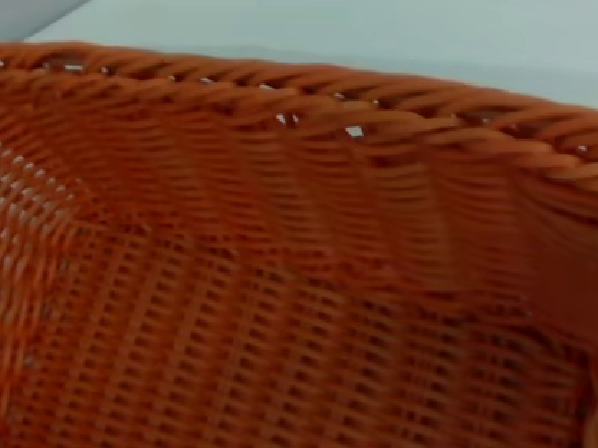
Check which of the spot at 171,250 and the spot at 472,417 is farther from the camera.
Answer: The spot at 171,250
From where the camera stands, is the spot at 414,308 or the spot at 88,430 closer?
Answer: The spot at 414,308
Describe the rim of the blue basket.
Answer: The basket is orange-red rather than blue, and its rim looks like twisted rope.
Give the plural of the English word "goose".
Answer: The plural of "goose" is "geese".
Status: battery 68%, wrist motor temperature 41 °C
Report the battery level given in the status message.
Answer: 68%
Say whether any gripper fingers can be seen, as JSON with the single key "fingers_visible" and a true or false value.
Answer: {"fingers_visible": false}
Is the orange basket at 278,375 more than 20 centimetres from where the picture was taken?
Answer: Yes
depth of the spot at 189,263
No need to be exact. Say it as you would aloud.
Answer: Thirty-four centimetres
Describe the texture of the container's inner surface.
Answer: Woven, like wicker
